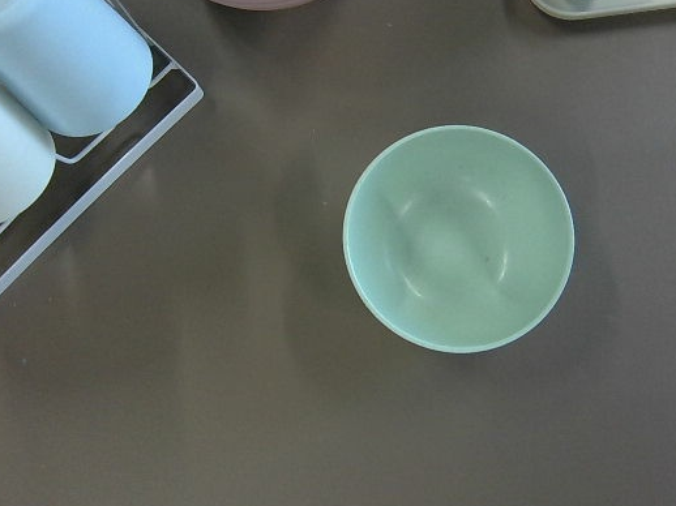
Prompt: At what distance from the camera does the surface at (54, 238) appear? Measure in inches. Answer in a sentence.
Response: Judging by eye, the surface at (54, 238) is 16.5 inches from the camera.

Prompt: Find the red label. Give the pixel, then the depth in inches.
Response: This photo doesn't show any red label.

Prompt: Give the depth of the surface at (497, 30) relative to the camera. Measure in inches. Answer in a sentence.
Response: The camera's distance to the surface at (497, 30) comes out to 16.7 inches.

